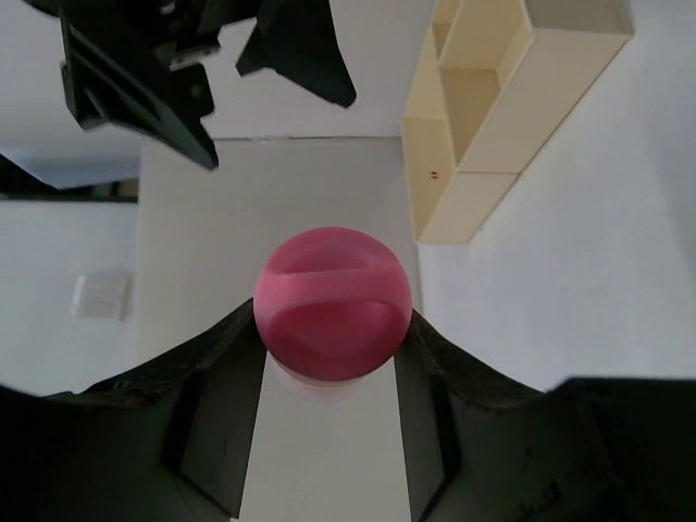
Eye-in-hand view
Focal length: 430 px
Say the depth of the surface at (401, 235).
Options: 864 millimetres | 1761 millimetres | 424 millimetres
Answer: 864 millimetres
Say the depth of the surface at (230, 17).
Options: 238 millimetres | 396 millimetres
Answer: 238 millimetres
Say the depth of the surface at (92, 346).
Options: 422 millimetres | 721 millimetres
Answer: 721 millimetres
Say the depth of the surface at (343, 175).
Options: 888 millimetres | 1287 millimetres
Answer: 888 millimetres
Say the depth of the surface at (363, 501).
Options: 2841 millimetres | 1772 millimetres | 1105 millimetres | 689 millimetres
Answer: 689 millimetres
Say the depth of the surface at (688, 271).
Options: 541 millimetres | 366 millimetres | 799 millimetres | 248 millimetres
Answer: 248 millimetres
